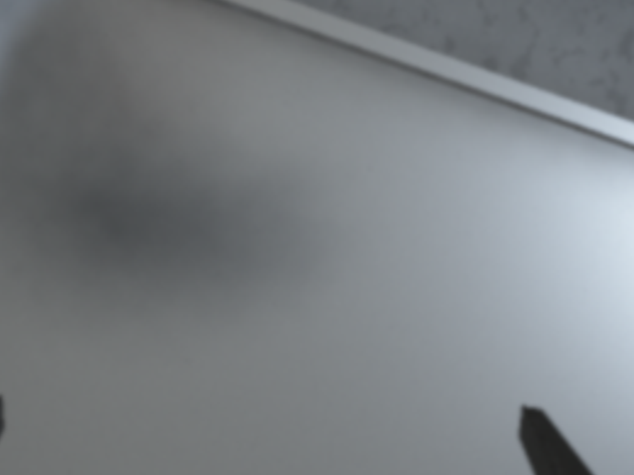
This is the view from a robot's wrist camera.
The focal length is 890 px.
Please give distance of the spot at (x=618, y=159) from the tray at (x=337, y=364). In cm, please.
9.8

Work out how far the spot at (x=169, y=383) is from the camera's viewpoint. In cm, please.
24.4

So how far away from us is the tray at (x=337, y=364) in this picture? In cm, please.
25.1

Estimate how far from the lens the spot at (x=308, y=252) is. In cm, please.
24.3

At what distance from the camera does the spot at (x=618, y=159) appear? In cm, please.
25.4

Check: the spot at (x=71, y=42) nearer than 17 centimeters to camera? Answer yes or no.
no

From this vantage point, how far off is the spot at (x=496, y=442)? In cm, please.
26.4

